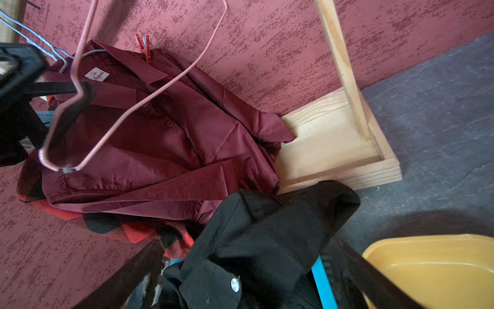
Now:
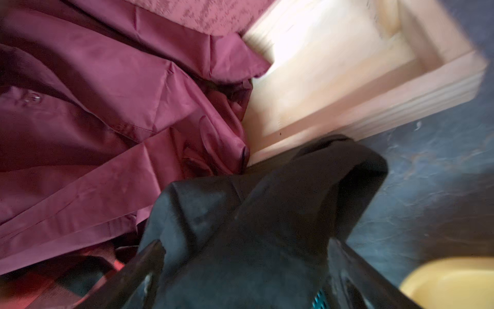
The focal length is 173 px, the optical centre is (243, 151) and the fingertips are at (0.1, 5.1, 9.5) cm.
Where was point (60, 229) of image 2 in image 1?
[183, 195]
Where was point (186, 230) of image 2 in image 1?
[250, 214]
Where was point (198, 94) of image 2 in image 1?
[252, 143]
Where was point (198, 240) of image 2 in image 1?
[257, 219]
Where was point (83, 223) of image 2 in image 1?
[192, 196]
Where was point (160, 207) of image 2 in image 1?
[230, 200]
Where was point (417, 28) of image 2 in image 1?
[375, 141]
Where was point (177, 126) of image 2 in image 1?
[235, 159]
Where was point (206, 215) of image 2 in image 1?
[261, 209]
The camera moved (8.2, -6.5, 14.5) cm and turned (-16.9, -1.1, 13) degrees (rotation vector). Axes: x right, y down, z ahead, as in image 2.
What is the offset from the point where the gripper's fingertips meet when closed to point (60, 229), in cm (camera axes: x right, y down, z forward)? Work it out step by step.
In image 1: (183, 195)
Lens distortion: small
Without the rotation = (183, 195) rotated by (16.9, 1.1, -13) degrees = (194, 155)
Disparity in x = 194 - 60 = 134 px
Pixels from centre = 194 - 243 = -49 px
Depth = (focal length * move right - pixels from centre * move ahead) / disparity = (173 * 8.2 - (-49) * 14.5) / 134 = (1418.6 - (-710.5)) / 134 = 2129.1 / 134 = 15.9 cm
Right of the camera ≈ -16.9 cm
Down from the camera ≈ 6.8 cm
From the fingertips = (right, down, depth) - fingertips = (-16.9, 6.8, 15.9) - (0.1, 5.1, 9.5) = (-17.0, 1.7, 6.4) cm
Is that point where the fingertips would close? no
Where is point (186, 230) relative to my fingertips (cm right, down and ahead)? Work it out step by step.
In image 1: (250, 214)
Lens distortion: small
Without the rotation = (250, 214) rotated by (16.9, 1.1, -13) degrees = (260, 158)
Disparity in x = 260 - 186 = 74 px
Pixels from centre = 260 - 243 = 17 px
Depth = (focal length * move right - pixels from centre * move ahead) / disparity = (173 * 8.2 - 17 * 14.5) / 74 = (1418.6 - 246.5) / 74 = 1172.1 / 74 = 15.8 cm
Right of the camera ≈ -5.3 cm
Down from the camera ≈ 6.8 cm
From the fingertips = (right, down, depth) - fingertips = (-5.3, 6.8, 15.8) - (0.1, 5.1, 9.5) = (-5.4, 1.7, 6.3) cm
Is that point where the fingertips would close? no
